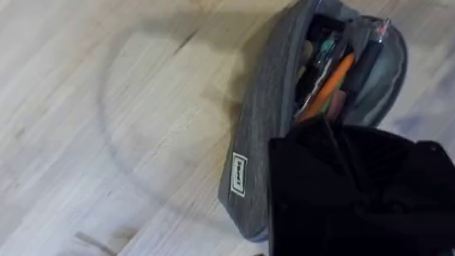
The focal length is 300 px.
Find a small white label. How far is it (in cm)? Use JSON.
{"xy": [238, 159], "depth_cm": 27.6}
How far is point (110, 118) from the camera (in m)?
0.295
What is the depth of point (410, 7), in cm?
33.2
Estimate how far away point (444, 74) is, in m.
0.346
